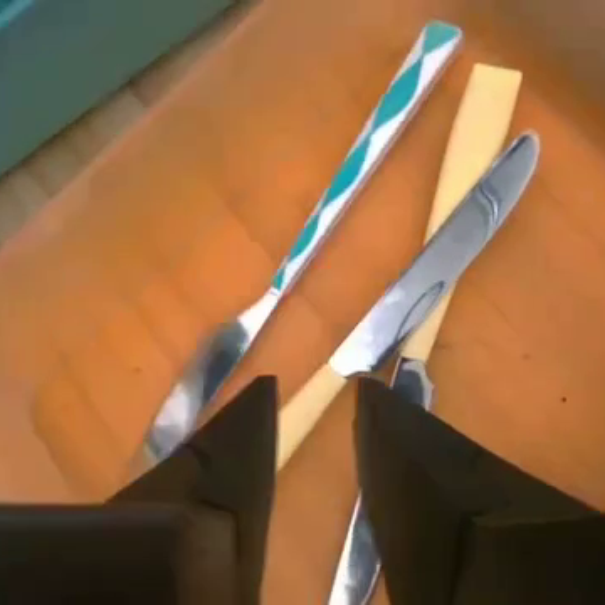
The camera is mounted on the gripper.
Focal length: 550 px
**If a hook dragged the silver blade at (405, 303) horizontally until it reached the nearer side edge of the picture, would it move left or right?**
right

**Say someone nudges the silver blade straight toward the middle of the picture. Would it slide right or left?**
left

